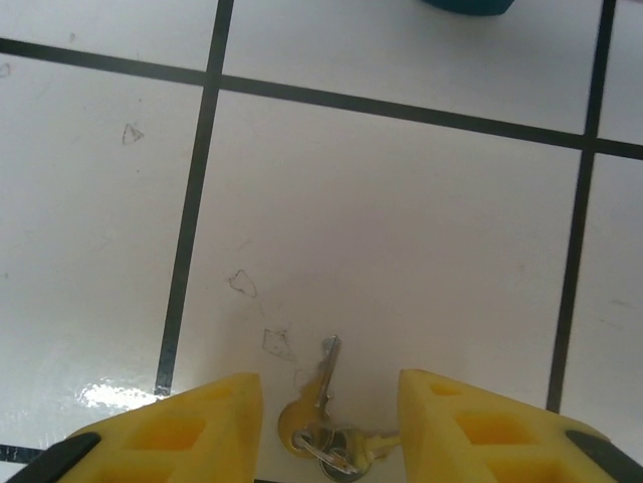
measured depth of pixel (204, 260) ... 100 mm
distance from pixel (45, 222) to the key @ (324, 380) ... 80 mm
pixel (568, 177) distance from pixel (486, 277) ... 34 mm
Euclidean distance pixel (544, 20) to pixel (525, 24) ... 5 mm
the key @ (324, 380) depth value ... 100 mm
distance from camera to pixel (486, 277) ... 102 mm
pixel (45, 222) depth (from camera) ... 98 mm
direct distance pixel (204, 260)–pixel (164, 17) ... 63 mm
